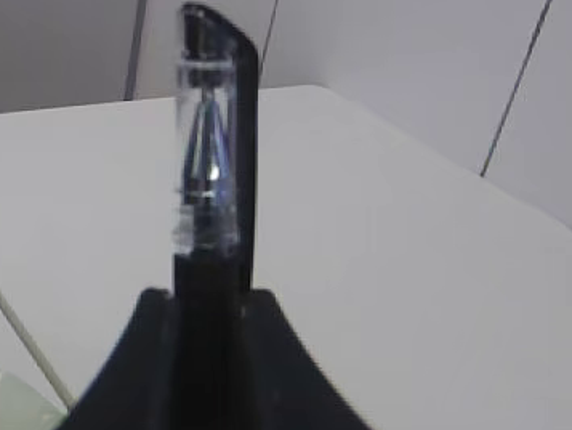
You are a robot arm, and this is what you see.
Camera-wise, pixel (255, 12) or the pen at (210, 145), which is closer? The pen at (210, 145)
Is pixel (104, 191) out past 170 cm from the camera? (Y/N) N
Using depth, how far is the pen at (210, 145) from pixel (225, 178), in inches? 0.2 in
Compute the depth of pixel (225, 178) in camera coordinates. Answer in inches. 4.2 in
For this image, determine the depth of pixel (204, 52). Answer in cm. 10.2 cm
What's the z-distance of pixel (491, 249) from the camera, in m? 0.820 m
